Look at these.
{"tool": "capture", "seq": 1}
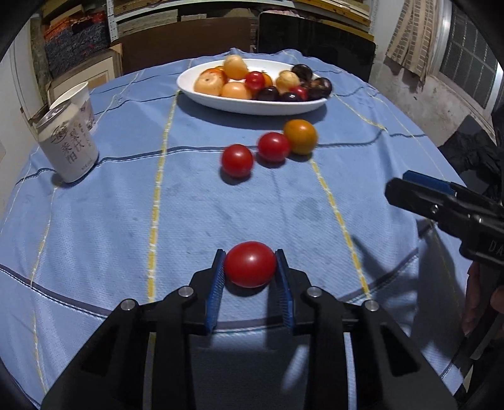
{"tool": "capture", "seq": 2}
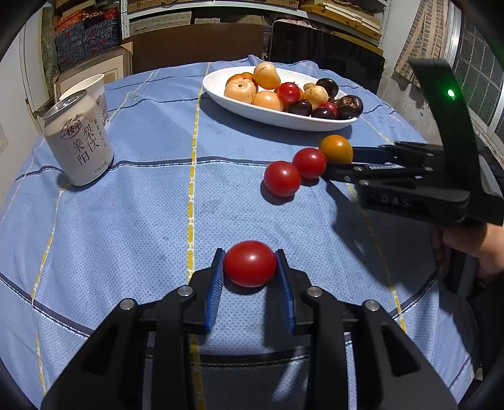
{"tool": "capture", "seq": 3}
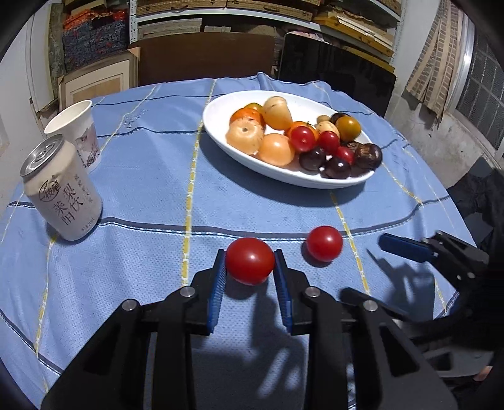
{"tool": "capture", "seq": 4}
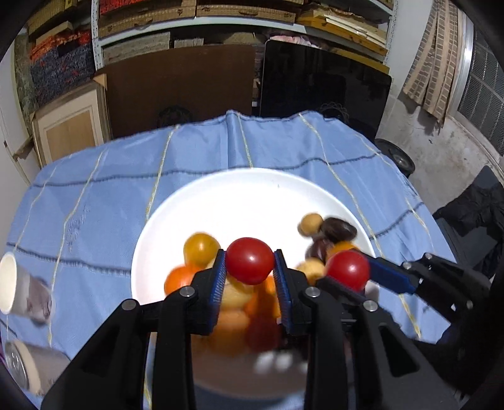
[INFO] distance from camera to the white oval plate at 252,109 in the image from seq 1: 0.207 meters.
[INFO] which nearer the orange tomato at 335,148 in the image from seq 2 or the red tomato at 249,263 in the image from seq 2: The red tomato.
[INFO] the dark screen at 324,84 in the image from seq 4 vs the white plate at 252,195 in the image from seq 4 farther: The dark screen.
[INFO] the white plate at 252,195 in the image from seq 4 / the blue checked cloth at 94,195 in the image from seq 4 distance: 0.263 meters.
